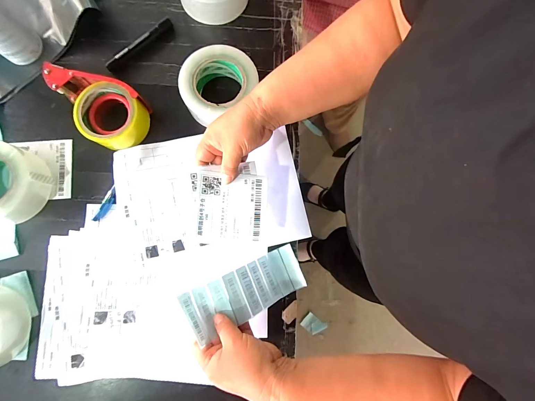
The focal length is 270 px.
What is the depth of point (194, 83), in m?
0.414
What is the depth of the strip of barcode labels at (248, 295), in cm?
39.1
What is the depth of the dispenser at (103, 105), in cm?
43.0
